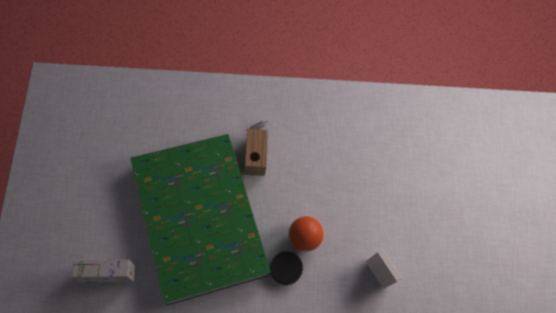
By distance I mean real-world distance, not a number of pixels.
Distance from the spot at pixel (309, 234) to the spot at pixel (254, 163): 148 millimetres
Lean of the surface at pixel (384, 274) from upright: 0 deg
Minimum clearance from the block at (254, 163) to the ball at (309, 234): 97 millimetres
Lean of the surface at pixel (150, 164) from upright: 90 deg
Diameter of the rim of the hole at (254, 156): 18 millimetres
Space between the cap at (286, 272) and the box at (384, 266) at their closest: 106 millimetres
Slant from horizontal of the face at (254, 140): 0 deg
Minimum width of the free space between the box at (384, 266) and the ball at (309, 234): 79 millimetres
